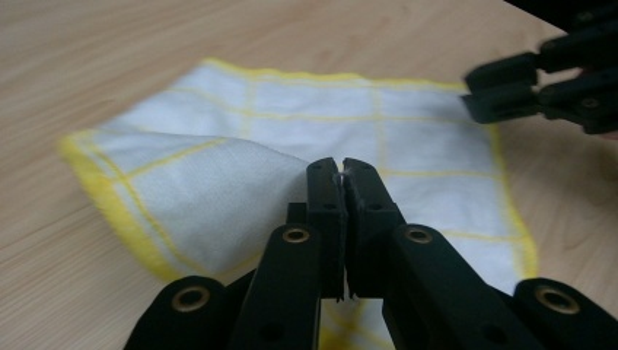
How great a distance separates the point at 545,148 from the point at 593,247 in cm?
7.7

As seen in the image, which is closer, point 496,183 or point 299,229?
point 299,229

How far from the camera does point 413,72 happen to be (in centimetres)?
27.0

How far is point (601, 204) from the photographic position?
0.212m

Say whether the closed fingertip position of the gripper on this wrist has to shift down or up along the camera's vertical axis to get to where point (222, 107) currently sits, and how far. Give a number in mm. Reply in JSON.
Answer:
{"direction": "up", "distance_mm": 52}

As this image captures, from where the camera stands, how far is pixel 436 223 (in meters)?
0.192

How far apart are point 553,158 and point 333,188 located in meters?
0.223

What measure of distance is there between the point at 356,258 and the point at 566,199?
0.210 meters

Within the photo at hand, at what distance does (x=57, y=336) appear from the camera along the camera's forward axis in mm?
147

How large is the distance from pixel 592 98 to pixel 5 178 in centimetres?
32.5

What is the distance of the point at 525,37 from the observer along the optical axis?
31.3 cm

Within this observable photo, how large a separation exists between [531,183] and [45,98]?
0.346 m

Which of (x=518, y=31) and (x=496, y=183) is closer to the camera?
(x=496, y=183)

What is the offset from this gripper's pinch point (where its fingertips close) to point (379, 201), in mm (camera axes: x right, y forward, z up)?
(8, -30, -5)

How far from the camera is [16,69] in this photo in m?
0.235

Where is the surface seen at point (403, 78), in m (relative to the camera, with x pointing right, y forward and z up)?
(0.079, 0.265, 0.082)

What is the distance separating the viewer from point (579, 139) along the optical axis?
24.3 cm

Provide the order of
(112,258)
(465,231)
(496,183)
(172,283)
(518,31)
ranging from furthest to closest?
(518,31) > (496,183) > (465,231) > (112,258) > (172,283)

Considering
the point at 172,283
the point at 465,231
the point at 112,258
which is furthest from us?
the point at 465,231

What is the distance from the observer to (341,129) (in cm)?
22.8

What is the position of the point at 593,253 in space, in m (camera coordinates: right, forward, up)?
(0.174, 0.192, -0.047)

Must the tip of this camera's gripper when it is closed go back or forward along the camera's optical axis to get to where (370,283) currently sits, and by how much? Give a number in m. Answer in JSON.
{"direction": "back", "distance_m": 0.032}

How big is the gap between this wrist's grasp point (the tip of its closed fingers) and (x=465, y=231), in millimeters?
120

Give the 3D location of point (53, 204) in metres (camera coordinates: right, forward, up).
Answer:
(-0.148, 0.181, -0.017)

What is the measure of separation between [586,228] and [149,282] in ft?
0.866

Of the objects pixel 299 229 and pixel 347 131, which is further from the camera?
pixel 347 131

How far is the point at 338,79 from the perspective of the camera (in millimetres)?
257
